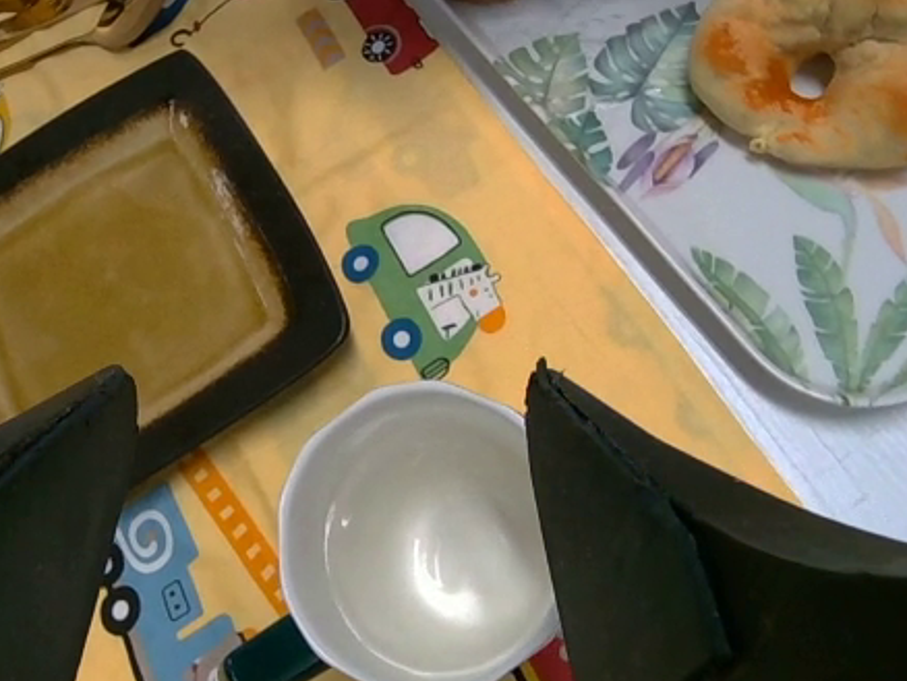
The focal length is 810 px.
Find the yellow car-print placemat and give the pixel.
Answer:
column 572, row 234
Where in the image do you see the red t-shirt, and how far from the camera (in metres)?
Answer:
Not visible
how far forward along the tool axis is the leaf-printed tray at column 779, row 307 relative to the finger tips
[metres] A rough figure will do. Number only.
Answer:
0.12
